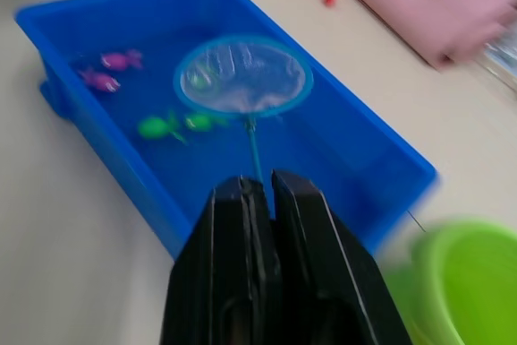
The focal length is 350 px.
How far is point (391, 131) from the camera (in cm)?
26.8
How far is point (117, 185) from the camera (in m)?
0.269
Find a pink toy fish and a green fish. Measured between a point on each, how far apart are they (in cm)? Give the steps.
Pink toy fish: pixel (113, 61), depth ≈ 31.0 cm
Green fish: pixel (153, 128), depth ≈ 28.2 cm
Gap in the image plane ≈ 7.5 cm
Depth gap = 31.0 - 28.2 = 2.8 cm
Total distance = sqrt(gap in the image plane^2 + depth gap^2) = sqrt(7.5^2 + 2.8^2) = 8.0 cm
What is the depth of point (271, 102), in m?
0.187
